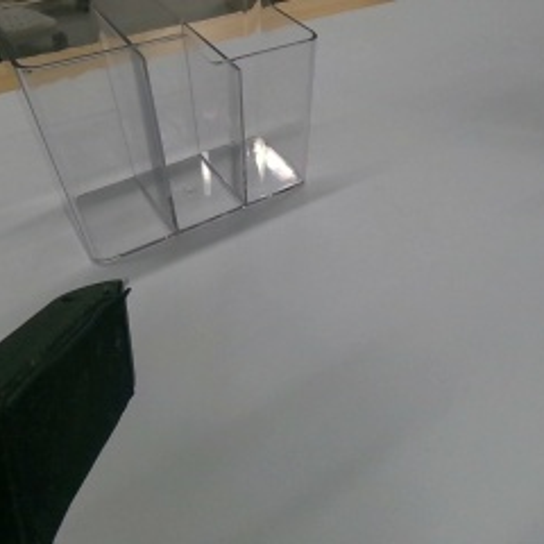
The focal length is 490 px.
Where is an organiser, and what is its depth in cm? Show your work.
Position in the image: (168, 96)
Edges: (41, 138), (310, 30)
Size in the image = √((310 − 41)² + (138 − 30)²) = 290 px
Real size ≈ 12.9 cm
Depth = focal length × real size / size in the image = 490 × 12.9 / 290 = 21.8 cm
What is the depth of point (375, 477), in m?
0.179
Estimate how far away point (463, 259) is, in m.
0.254
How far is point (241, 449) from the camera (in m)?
0.184
